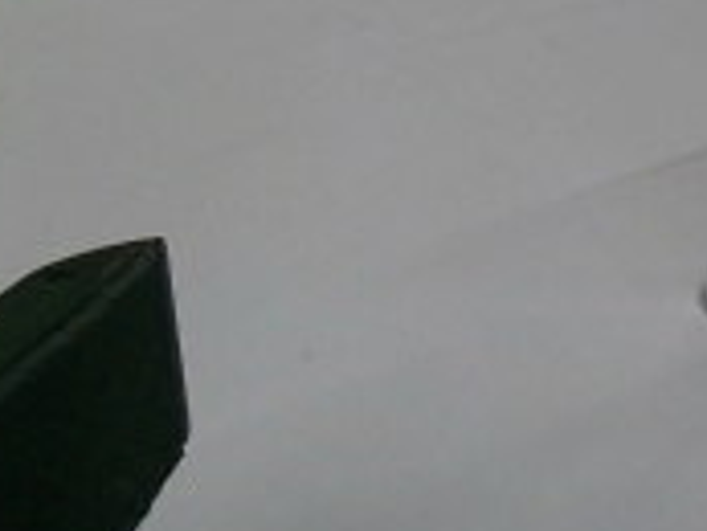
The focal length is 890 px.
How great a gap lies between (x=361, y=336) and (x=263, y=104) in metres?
0.09

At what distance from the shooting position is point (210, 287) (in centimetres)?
22.1

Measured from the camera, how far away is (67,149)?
25.2cm

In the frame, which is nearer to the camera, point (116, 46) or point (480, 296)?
point (480, 296)

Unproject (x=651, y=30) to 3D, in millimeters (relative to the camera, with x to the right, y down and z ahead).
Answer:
(105, -84, 302)

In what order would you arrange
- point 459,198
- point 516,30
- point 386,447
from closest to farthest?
1. point 386,447
2. point 459,198
3. point 516,30

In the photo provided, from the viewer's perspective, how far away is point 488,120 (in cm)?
26.5

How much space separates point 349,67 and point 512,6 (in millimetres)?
69

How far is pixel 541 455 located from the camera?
188mm

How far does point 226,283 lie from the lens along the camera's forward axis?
8.71 inches

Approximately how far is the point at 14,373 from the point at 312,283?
151 millimetres

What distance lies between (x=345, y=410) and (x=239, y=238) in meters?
0.06

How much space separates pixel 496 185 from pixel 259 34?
9.6cm

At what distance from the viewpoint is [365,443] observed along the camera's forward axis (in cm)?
19.1

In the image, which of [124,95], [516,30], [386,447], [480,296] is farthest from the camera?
[516,30]

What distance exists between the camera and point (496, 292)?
8.63 inches

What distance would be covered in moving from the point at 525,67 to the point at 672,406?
0.13 m

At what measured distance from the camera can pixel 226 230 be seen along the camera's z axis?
233mm

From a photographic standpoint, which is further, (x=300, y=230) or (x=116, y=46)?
(x=116, y=46)

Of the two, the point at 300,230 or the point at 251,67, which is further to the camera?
the point at 251,67

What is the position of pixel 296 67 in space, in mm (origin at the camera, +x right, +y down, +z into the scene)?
(-16, -61, 280)

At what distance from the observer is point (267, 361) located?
0.21 metres

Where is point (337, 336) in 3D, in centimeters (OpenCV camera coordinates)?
(-0.3, 1.6, 21.0)
